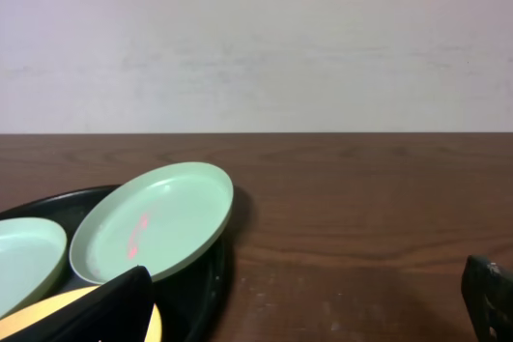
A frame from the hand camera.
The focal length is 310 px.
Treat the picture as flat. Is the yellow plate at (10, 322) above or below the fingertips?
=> Below
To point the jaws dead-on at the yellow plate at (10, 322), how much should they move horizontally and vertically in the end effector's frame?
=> 9.5 in left, 5.9 in down
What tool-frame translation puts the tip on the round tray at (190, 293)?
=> 4.0 in left, 6.1 in down, 5.8 in forward
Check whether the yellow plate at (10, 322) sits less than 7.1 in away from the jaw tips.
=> No
